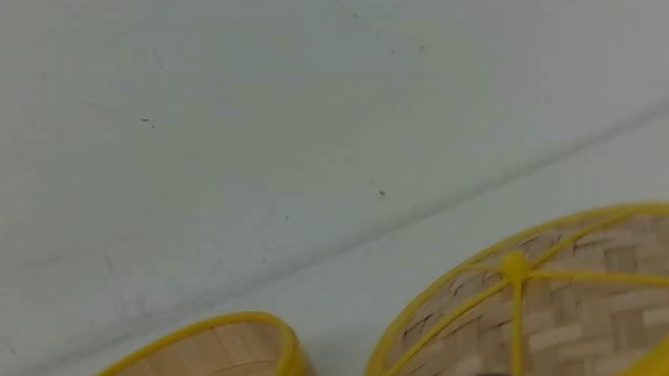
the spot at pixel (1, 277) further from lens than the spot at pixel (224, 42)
Yes.

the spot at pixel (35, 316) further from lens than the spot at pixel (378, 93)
Yes.

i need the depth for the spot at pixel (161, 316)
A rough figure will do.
Around 905 millimeters.

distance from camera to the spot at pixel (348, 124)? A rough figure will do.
813 millimeters or so.

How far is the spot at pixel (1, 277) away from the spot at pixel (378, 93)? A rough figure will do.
~409 millimeters

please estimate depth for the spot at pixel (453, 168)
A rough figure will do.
About 815 millimeters.

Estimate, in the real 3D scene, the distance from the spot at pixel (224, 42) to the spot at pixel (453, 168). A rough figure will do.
The distance is about 219 millimeters.

